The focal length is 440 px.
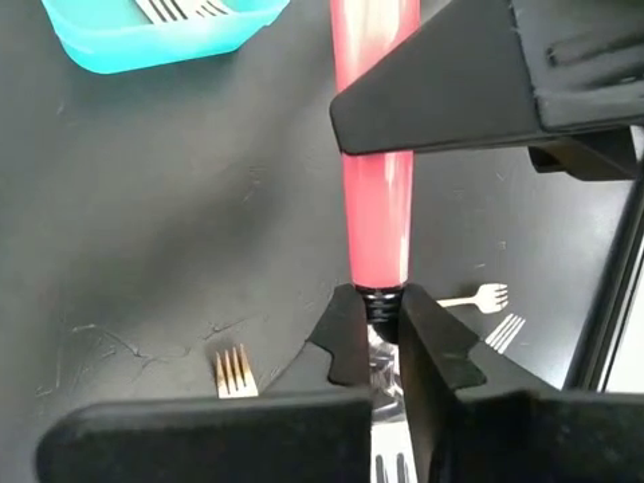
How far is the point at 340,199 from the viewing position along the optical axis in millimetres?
327

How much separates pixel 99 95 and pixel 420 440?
265 mm

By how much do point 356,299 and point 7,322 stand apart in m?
0.223

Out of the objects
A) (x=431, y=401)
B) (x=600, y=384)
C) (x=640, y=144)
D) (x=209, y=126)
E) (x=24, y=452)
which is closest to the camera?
(x=431, y=401)

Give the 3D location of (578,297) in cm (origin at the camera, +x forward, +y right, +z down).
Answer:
(44.9, 27.0, 5.8)

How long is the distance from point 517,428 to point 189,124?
0.278 metres

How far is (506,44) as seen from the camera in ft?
0.245

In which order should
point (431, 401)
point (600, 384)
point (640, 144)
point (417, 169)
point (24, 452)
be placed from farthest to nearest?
1. point (640, 144)
2. point (600, 384)
3. point (417, 169)
4. point (24, 452)
5. point (431, 401)

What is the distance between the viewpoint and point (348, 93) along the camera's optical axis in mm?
86

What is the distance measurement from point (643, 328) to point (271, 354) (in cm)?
45.4

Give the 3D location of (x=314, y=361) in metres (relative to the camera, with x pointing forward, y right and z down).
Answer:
(0.069, -0.001, 0.019)

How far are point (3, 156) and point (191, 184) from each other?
0.098 meters

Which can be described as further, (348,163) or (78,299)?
(78,299)

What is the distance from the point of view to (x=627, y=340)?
0.477 m

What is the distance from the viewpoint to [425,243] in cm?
36.1

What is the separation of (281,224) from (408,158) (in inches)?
8.35

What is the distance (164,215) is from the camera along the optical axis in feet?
0.891

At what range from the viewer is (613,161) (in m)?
0.110

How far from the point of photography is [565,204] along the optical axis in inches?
17.65

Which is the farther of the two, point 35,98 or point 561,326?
point 561,326

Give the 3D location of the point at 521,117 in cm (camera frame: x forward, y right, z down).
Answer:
(7.6, 3.5, -2.2)

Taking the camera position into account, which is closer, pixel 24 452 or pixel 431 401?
pixel 431 401

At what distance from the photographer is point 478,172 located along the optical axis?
1.290 feet
